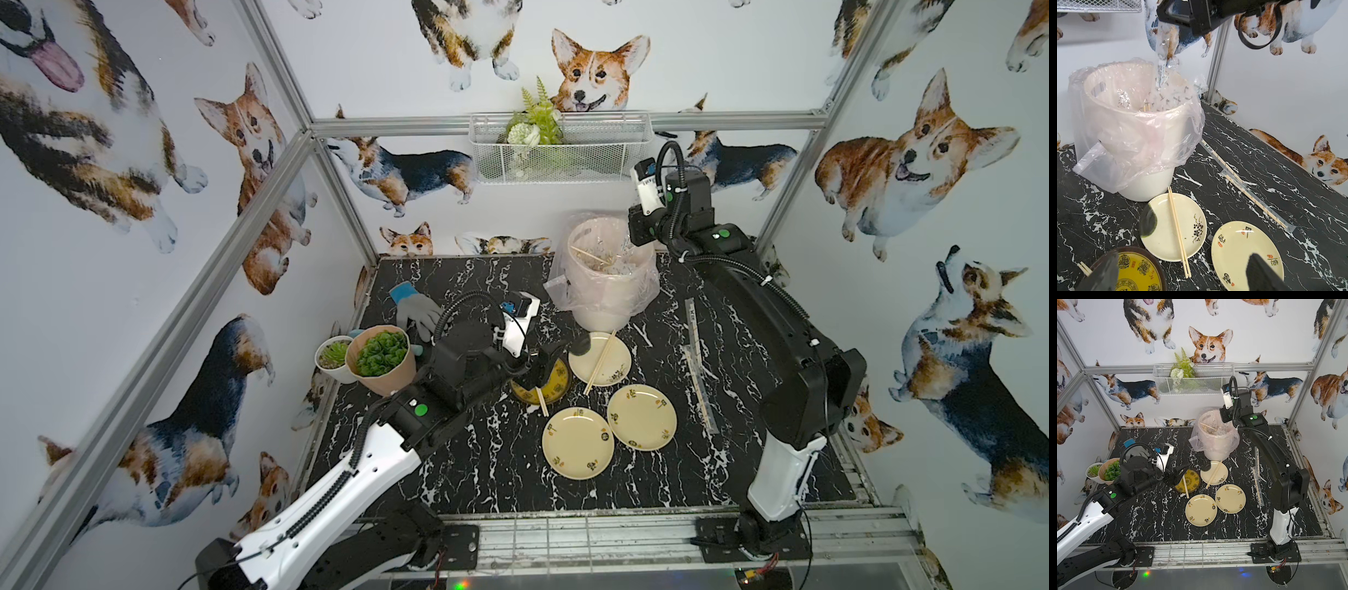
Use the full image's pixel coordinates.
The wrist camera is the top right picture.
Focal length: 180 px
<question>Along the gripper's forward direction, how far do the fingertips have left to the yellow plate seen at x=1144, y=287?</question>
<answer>0.136 m</answer>
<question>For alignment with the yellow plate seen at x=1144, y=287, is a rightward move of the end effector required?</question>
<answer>No</answer>
